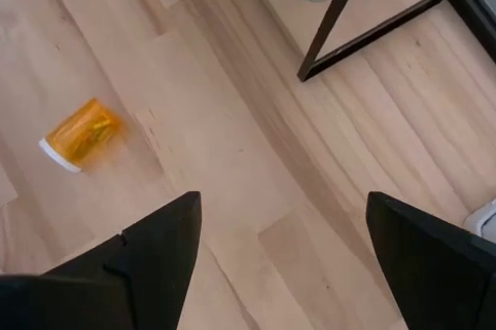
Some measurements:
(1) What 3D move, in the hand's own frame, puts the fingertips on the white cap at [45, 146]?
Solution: 20.6 centimeters to the left, 5.1 centimeters down, 19.1 centimeters forward
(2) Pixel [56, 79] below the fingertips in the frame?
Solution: no
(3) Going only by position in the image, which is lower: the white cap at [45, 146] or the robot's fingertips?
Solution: the robot's fingertips
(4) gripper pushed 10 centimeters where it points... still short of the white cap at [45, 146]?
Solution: yes
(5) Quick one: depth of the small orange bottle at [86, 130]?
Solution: approximately 32.2 centimeters
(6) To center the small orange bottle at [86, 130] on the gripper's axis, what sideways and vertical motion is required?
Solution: 17.5 centimeters to the left, 4.2 centimeters down
